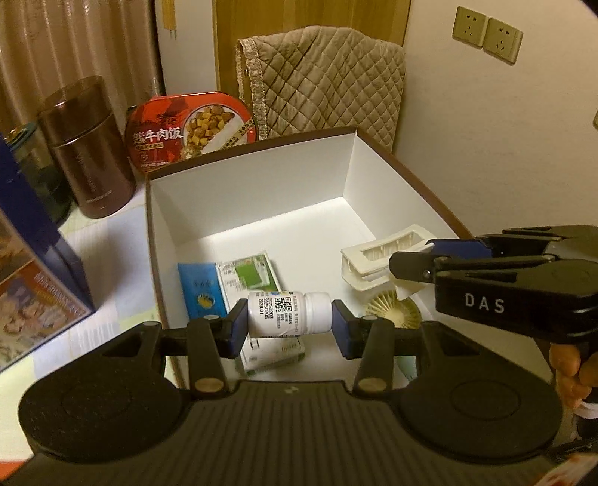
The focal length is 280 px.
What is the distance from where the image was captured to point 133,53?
2.891ft

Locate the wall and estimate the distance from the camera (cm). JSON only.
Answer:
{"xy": [486, 131], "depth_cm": 50.6}

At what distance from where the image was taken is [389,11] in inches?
18.65

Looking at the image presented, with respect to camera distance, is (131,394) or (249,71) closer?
(131,394)

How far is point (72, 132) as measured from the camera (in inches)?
9.98

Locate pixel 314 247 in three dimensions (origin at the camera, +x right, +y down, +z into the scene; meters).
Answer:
(0.028, 0.012, 0.336)

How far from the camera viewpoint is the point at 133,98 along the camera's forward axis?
103.9 centimetres

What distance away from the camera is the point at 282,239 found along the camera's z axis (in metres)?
0.34

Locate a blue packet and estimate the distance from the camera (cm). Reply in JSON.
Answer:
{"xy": [200, 290], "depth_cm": 27.2}

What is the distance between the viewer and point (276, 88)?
445 millimetres

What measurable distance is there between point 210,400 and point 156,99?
41.0 cm

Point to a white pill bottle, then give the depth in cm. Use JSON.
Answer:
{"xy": [289, 313], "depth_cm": 13.6}

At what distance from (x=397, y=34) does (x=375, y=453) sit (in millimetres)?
793

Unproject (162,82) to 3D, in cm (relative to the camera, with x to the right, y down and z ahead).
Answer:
(-57.5, -68.9, 100.9)

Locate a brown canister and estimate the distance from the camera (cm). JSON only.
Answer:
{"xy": [88, 150], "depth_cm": 28.4}

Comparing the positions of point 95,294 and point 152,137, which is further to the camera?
point 152,137

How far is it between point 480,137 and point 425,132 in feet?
0.55

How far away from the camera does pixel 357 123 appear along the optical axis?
596 millimetres

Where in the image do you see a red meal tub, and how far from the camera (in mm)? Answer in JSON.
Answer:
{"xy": [191, 131], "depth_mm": 366}

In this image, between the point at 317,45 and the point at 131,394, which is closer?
the point at 131,394

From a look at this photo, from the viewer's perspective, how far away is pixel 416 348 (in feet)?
0.28

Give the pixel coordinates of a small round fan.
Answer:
(392, 312)

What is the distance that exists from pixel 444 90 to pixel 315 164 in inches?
19.97
